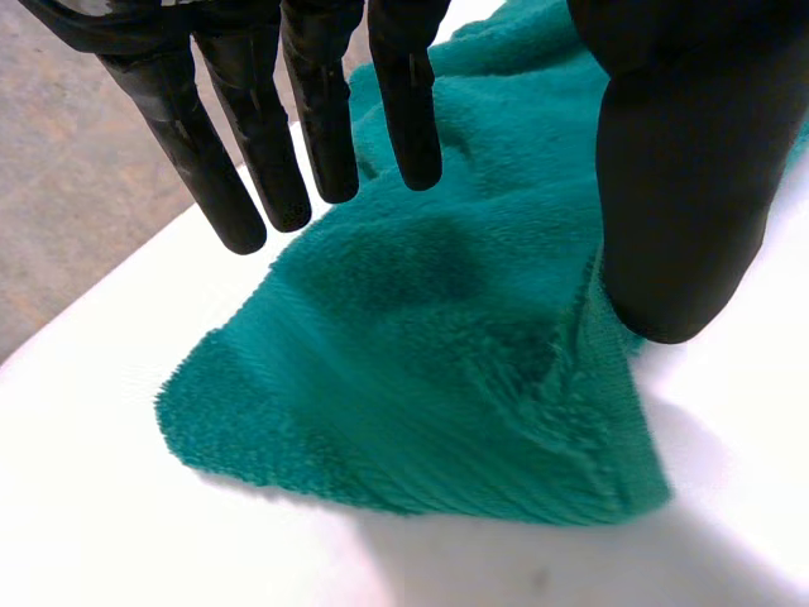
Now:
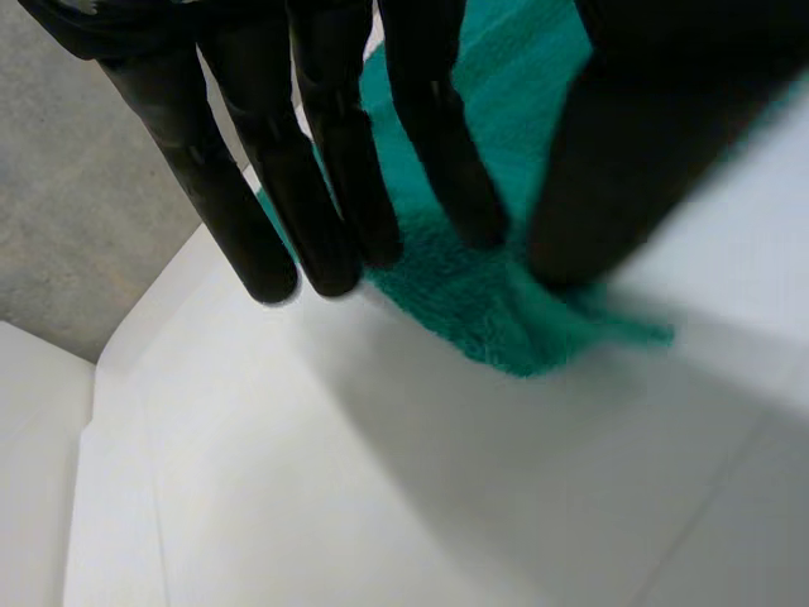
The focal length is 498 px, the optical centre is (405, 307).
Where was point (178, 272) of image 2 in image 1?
[81, 312]
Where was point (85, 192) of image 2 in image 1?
[6, 226]
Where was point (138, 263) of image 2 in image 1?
[48, 295]
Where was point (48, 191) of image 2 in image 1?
out of view
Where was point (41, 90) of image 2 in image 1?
out of view
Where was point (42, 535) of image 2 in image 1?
out of view
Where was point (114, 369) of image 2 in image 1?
out of view
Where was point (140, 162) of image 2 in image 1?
[66, 206]
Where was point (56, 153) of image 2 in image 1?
out of view
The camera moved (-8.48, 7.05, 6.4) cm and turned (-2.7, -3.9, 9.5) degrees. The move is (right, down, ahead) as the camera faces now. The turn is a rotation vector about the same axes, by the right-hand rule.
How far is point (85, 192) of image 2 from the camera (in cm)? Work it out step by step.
Match in image 1: (6, 226)
Lens distortion: small
Without the rotation = (6, 226) rotated by (2.7, 3.9, -9.5) degrees = (48, 268)
Parallax in y = 268 - 192 = 76 px
Pixels from centre = 268 - 307 = -39 px
Depth = (focal length * move down - pixels from centre * move ahead) / parallax = (498 * 7.05 - (-39) * 6.4) / 76 = (3510.9 - (-249.6)) / 76 = 3760.5 / 76 = 49.5 cm
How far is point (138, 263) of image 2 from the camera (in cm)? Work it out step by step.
Match in image 1: (48, 295)
Lens distortion: small
Without the rotation = (48, 295) rotated by (2.7, 3.9, -9.5) degrees = (98, 326)
Parallax in y = 326 - 263 = 63 px
Pixels from centre = 326 - 307 = 19 px
Depth = (focal length * move down - pixels from centre * move ahead) / parallax = (498 * 7.05 - 19 * 6.4) / 63 = (3510.9 - 121.6) / 63 = 3389.3 / 63 = 53.8 cm
